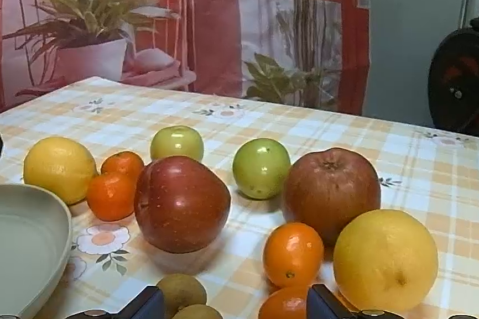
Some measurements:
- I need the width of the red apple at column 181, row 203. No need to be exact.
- Approximately 62 mm.
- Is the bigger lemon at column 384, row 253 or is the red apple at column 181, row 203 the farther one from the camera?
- The red apple.
